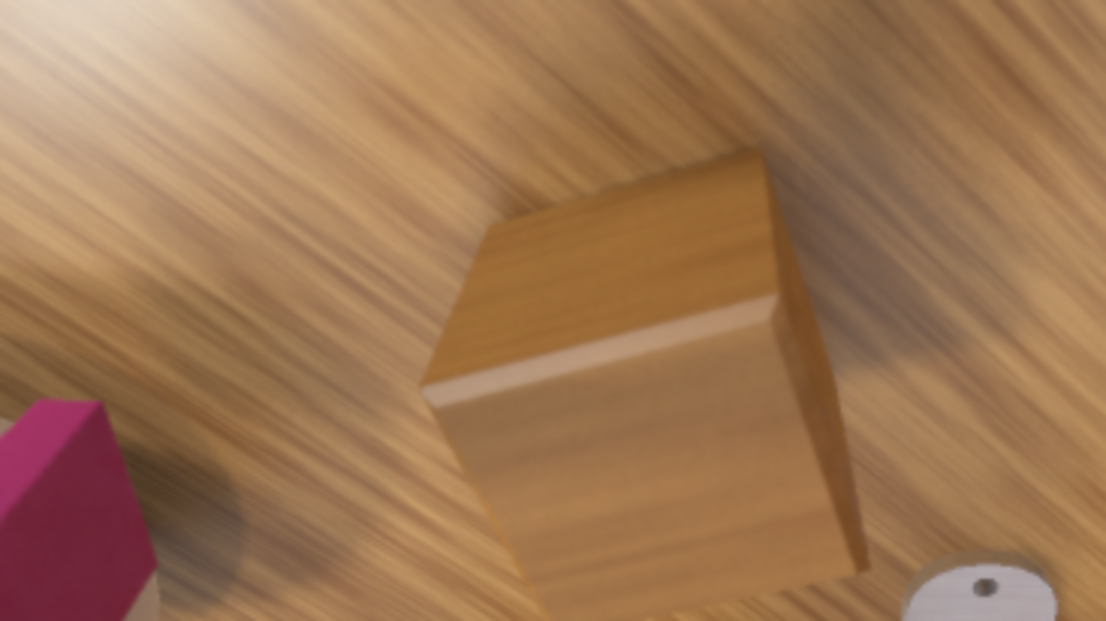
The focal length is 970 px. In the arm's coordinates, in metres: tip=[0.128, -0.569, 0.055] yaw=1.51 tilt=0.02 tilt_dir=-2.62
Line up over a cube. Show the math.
Cube: at (649, 402)
Going straight down, the gripper lands at: (690, 449)
Gap right in the picture ~ -0.004 m
Gap up in the picture ~ 0.006 m
Picture right, in the arm's axes = (cos(yaw), sin(yaw)) = (cos(1.51), sin(1.51)) = (0.061, 0.998)
Picture up, in the arm's axes = (-sin(yaw), cos(yaw)) = (-0.998, 0.061)
Move = gap right * picture right + gap up * picture up = -0.004 * (0.061, 0.998) + 0.006 * (-0.998, 0.061) = (-0.006, -0.004) m
New position = tip + move = (0.128, -0.569) + (-0.006, -0.004) = (0.122, -0.573) m
Length of the move = sqrt((-0.006)**2 + (-0.004)**2) = 0.007 m
Lined up already (within 0.02 m)? 0.007 < 0.02, so yes
